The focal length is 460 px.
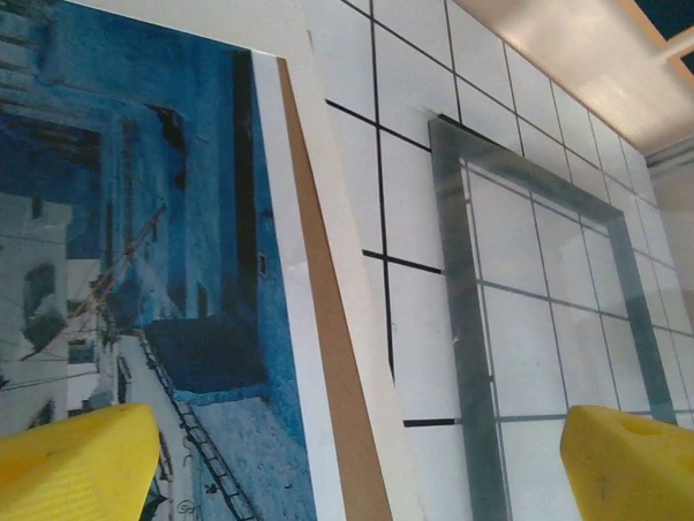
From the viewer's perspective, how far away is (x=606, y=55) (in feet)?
1.77

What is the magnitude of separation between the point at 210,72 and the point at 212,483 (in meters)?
0.20

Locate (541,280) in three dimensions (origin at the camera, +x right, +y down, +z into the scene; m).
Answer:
(0.175, 0.018, 0.407)

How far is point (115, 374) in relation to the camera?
0.579 feet

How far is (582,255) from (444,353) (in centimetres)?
26.5

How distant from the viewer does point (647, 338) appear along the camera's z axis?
0.53 m

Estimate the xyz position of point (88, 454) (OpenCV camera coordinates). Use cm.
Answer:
(-4.1, 3.1, 7.2)

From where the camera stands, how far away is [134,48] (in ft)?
0.72

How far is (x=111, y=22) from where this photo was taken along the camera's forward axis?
0.22m

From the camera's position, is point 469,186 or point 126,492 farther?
point 469,186

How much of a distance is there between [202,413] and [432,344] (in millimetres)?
155

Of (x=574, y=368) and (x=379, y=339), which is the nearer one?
(x=379, y=339)

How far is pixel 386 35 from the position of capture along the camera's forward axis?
0.36 metres

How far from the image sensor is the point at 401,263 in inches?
11.74

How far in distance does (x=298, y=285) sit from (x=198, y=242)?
56 mm

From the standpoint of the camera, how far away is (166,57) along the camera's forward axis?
9.07 inches

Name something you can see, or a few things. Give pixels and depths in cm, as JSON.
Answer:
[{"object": "white mat", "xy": [300, 271], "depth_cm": 24.4}, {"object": "brown backing board", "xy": [333, 363], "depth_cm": 24.1}]

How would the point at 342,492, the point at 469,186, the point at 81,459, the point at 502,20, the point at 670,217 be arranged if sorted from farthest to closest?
1. the point at 670,217
2. the point at 502,20
3. the point at 469,186
4. the point at 342,492
5. the point at 81,459
